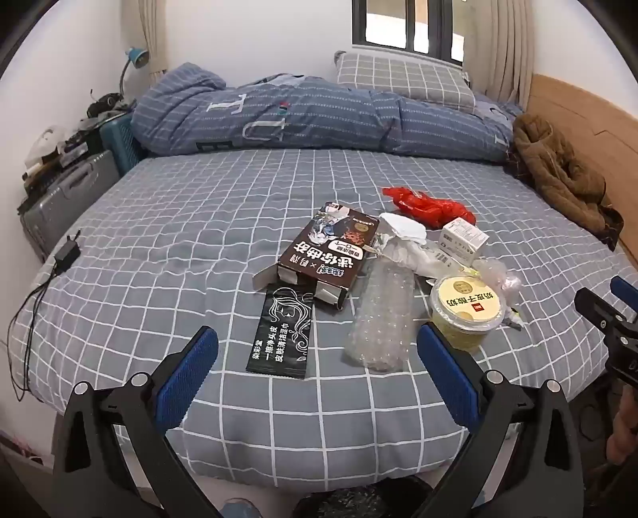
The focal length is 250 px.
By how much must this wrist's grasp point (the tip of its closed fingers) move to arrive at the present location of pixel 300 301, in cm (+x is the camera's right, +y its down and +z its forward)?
(-1.9, 1.3, 16.1)

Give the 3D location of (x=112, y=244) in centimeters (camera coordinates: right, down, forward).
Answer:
(-42.9, -3.6, 38.3)

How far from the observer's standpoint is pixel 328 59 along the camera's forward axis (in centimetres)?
91.5

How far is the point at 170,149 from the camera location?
797mm

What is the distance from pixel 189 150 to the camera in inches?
31.60

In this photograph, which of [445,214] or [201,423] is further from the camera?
[445,214]

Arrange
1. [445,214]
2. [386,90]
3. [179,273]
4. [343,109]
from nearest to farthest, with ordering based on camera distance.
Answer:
[179,273]
[445,214]
[343,109]
[386,90]

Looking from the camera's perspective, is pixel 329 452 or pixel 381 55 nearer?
pixel 329 452

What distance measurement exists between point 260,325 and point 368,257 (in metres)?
0.19

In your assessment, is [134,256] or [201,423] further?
[134,256]

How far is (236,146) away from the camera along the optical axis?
2.611 feet

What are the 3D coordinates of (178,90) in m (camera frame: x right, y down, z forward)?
(-0.566, -0.702, 0.701)

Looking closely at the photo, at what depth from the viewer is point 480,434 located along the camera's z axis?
4.3 centimetres

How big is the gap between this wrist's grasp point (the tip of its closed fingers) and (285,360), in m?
0.13

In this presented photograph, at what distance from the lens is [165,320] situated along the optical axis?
267mm

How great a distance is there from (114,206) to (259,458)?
2.391 ft

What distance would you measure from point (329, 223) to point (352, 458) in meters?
0.29

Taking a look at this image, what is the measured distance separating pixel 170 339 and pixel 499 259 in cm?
53.8

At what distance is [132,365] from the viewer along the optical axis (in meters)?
0.21

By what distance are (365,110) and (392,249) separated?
600mm

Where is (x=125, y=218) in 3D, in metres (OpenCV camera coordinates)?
(-0.472, -0.106, 0.463)

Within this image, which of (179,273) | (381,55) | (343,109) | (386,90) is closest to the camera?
(179,273)

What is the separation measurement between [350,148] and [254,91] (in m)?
0.41

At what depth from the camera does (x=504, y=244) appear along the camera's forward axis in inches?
15.52

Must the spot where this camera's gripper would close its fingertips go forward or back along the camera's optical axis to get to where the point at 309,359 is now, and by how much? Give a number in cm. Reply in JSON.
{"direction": "forward", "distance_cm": 11.0}

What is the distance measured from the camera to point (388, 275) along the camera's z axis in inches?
11.40

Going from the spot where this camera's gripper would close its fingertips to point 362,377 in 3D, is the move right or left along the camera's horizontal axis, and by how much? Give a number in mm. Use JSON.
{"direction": "right", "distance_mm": 46}
